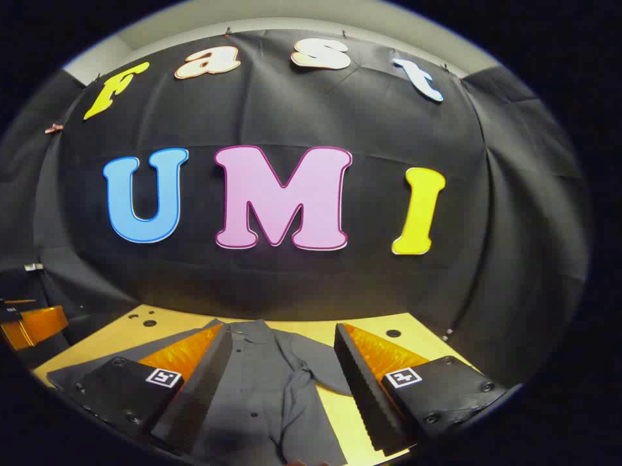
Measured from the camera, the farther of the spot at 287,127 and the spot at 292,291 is the spot at 292,291.
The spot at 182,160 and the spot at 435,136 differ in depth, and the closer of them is the spot at 182,160.
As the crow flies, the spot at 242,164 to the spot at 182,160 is 17.6 centimetres.
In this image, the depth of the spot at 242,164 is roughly 48.2 centimetres.
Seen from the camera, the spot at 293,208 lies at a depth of 52.6 centimetres.
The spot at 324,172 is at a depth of 52.0 centimetres.
